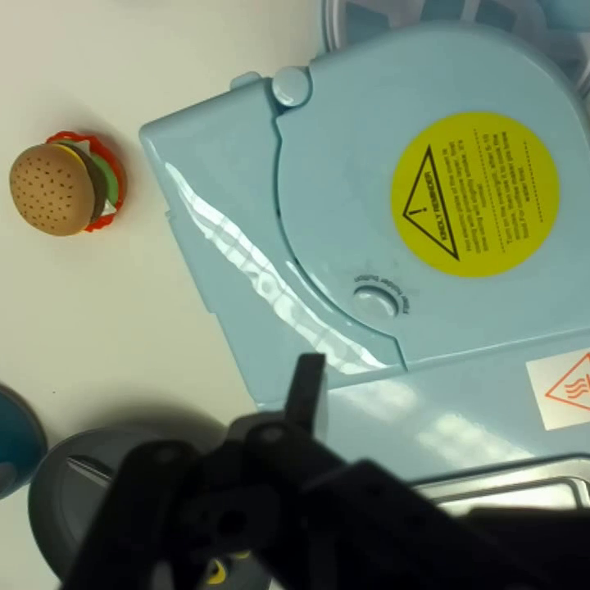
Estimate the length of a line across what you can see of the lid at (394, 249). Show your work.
Real size: about 13.4 cm
Edge pixels: (346, 51), (423, 367)
Size in the image = sqrt((423 - 346)^2 + (367 - 51)^2) = 325 px
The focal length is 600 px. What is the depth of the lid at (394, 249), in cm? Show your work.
Distance = focal length * real size / size in the image = 600 * 13.4 / 325 = 24.7 cm
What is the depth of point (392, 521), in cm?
8.6
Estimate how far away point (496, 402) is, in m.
0.271
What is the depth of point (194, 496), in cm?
10.5
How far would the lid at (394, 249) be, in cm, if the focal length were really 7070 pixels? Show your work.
Distance = focal length * real size / size in the image = 7070 * 13.4 / 325 = 291.5 cm
